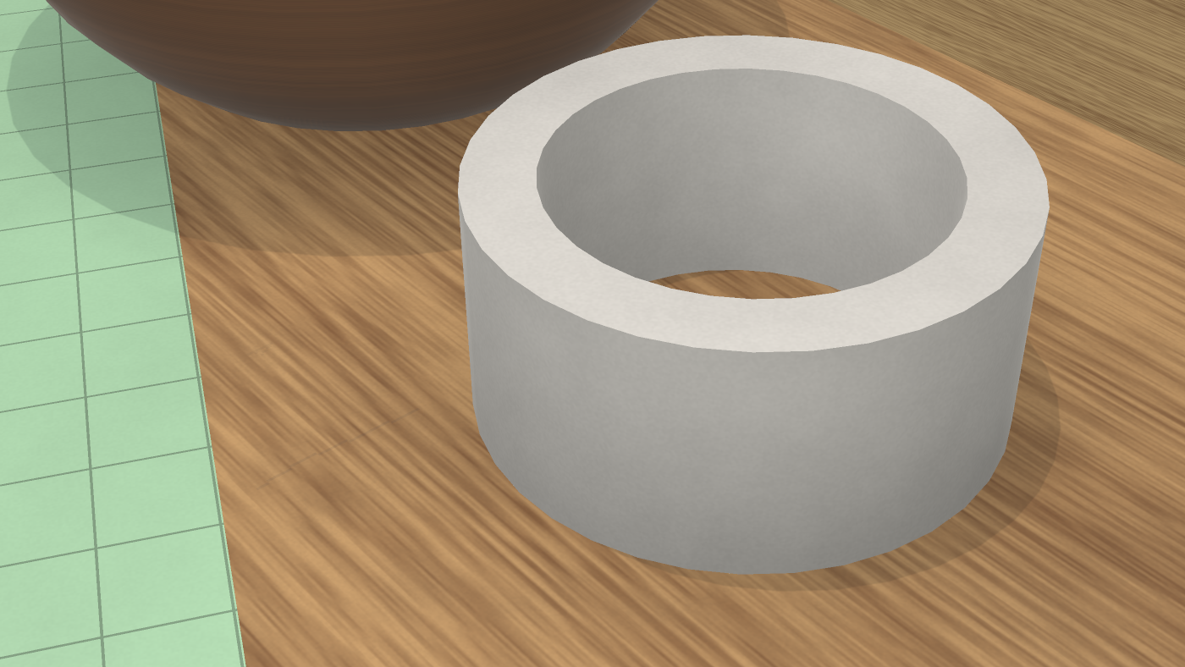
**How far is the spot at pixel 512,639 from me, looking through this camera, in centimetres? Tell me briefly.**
Around 28.2 centimeters.

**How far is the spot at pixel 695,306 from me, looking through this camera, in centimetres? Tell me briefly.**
Around 27.3 centimeters.

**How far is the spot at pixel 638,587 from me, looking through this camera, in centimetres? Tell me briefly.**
Around 29.1 centimeters.

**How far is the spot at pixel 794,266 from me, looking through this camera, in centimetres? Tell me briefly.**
Around 36.1 centimeters.

